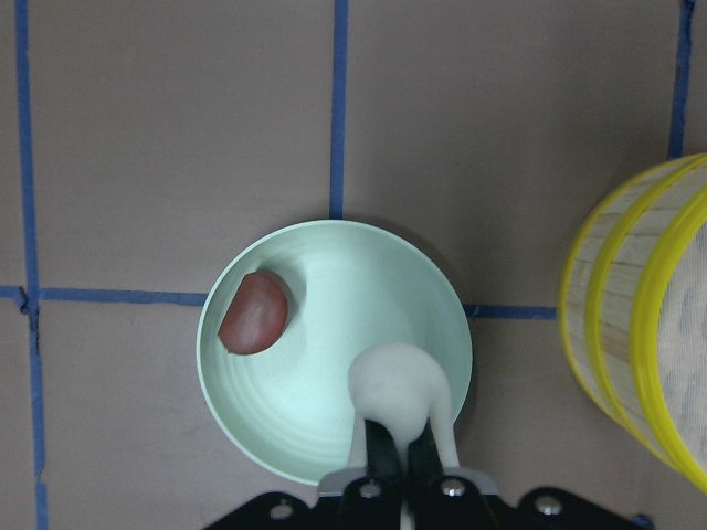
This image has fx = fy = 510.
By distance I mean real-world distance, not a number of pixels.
I'd like to know the distance between the spot at pixel [169, 253] and the spot at pixel [369, 295].

156 millimetres

Which is more close to camera, the spot at pixel [664, 240] or the spot at pixel [369, 295]?

The spot at pixel [664, 240]

What distance separates the spot at pixel [169, 253] from the camera?

391 millimetres

how far away is the spot at pixel [30, 36] from the camera in this shot

379 millimetres

Estimate the camera's range to the spot at pixel [435, 321].

374 millimetres

